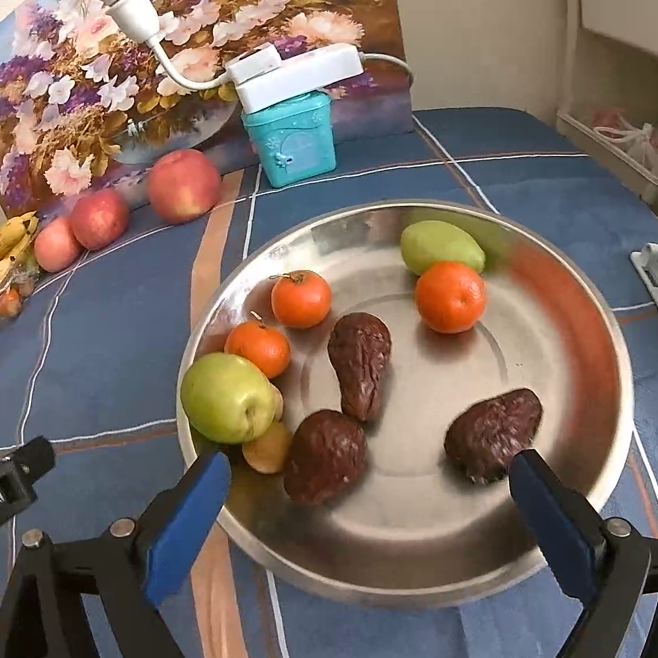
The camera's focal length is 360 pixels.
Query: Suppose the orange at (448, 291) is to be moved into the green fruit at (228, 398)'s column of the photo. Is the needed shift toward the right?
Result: No
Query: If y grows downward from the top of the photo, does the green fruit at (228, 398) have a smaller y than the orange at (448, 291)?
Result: No
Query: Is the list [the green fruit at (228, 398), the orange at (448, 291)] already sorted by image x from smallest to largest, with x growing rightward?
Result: Yes
